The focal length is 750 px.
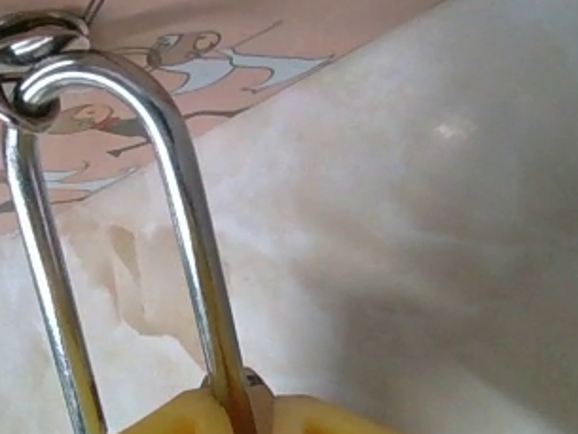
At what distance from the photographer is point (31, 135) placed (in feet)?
0.285

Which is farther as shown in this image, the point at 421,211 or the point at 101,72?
the point at 421,211

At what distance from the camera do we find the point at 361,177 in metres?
0.121

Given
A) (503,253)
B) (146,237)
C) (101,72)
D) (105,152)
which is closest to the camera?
(101,72)

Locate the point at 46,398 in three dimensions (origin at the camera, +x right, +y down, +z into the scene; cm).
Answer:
(-6.2, 4.6, 19.1)

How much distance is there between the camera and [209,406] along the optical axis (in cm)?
8.7

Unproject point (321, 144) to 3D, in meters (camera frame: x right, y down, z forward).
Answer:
(0.005, -0.012, 0.126)

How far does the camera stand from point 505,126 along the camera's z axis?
10.5 centimetres

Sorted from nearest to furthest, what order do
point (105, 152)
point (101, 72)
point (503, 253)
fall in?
point (101, 72)
point (503, 253)
point (105, 152)

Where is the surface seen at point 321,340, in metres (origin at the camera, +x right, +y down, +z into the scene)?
(0.005, 0.021, 0.129)

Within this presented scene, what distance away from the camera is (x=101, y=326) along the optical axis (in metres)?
0.173

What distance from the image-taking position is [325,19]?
103 millimetres

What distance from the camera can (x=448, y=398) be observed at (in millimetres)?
113

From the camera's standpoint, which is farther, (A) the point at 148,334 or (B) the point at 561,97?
(A) the point at 148,334

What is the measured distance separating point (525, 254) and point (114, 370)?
102 mm

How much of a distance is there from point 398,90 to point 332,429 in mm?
55

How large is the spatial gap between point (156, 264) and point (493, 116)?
0.081 meters

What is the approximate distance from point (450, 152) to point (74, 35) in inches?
2.23

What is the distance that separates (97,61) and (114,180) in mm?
87

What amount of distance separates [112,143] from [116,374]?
0.061 meters

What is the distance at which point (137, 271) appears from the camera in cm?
16.3

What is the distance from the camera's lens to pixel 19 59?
82mm

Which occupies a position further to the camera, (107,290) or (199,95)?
(107,290)
